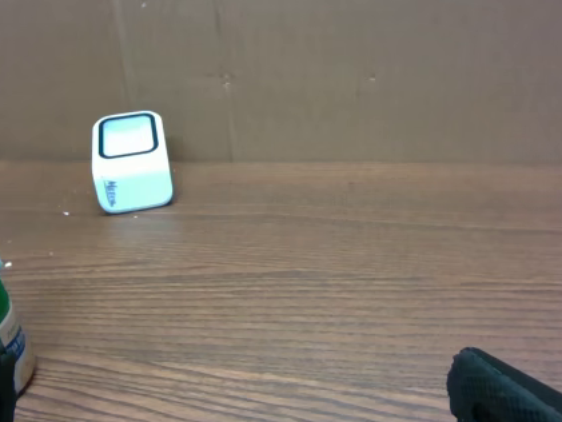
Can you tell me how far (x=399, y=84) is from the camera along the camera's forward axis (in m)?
0.56

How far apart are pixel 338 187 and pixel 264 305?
22.9 cm

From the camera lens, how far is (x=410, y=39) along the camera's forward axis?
1.747ft

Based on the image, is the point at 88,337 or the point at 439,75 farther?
the point at 439,75

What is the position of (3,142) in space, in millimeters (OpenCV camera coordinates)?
(-465, -115, 683)

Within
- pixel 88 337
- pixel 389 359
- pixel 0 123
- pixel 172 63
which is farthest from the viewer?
pixel 0 123

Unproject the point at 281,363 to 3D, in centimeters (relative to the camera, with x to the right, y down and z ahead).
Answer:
(-0.1, 10.9, 31.0)

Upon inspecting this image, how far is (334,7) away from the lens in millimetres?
526

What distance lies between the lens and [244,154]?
2.079 ft

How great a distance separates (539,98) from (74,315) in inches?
22.45

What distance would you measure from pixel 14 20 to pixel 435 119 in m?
0.60

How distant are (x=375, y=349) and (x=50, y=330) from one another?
0.26 meters

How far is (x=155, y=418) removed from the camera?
0.893 feet

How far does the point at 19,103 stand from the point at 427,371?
2.216 ft

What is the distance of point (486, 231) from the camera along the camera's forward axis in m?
0.45

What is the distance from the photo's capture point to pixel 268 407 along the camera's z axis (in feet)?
0.92

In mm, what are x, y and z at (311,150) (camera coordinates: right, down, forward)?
(42, -86, 618)

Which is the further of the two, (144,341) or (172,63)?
(172,63)

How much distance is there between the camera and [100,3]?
0.56 meters

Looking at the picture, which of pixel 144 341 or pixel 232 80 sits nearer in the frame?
pixel 144 341

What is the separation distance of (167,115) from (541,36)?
1.562ft

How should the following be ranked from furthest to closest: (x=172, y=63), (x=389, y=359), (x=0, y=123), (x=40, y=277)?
(x=0, y=123) → (x=172, y=63) → (x=40, y=277) → (x=389, y=359)

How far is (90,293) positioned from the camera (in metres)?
0.38
